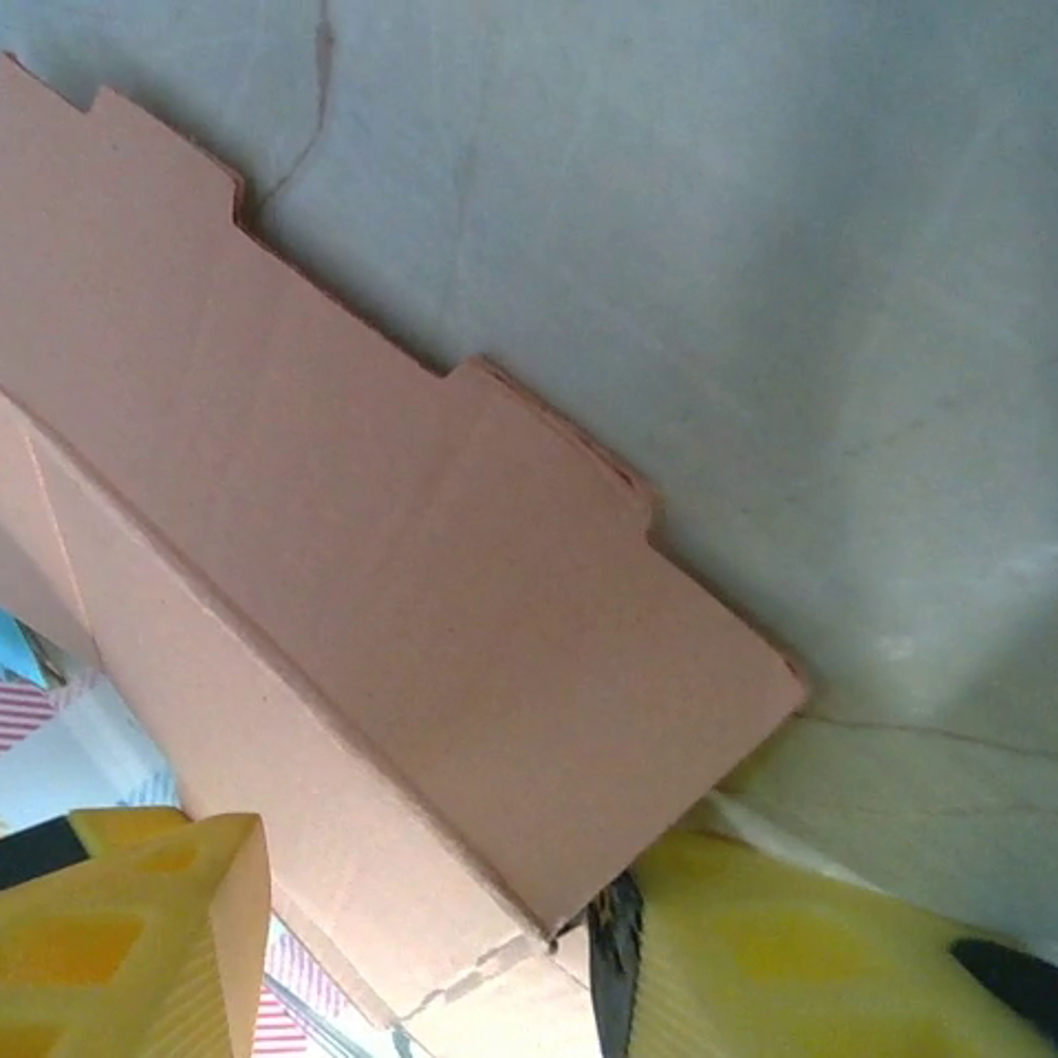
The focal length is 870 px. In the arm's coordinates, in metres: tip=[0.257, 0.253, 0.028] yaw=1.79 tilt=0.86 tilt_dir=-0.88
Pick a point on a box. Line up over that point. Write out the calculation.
Box: at (391, 618)
Going straight down, the gripper lands at: (524, 760)
Error right in the picture ~ -0.009 m
Error up in the picture ~ 0.028 m
Picture right, in the arm's axes = (cos(yaw), sin(yaw)) = (cos(1.79), sin(1.79)) = (-0.217, 0.976)
Picture up, in the arm's axes = (-sin(yaw), cos(yaw)) = (-0.976, -0.217)
Move = error right * picture right + error up * picture up = -0.009 * (-0.217, 0.976) + 0.028 * (-0.976, -0.217) = (-0.025, -0.015) m
New position = tip + move = (0.257, 0.253) + (-0.025, -0.015) = (0.232, 0.238) m
Distance to move = sqrt((-0.025)**2 + (-0.015)**2) = 0.029 m
Lined up to begin with (within 0.02 m)? 0.029 >= 0.02, so no
